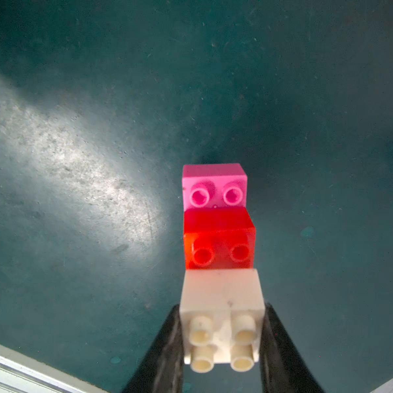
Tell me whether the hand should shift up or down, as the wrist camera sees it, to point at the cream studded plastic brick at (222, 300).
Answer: up
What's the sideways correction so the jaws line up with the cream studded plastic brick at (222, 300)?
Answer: 0.002 metres to the right
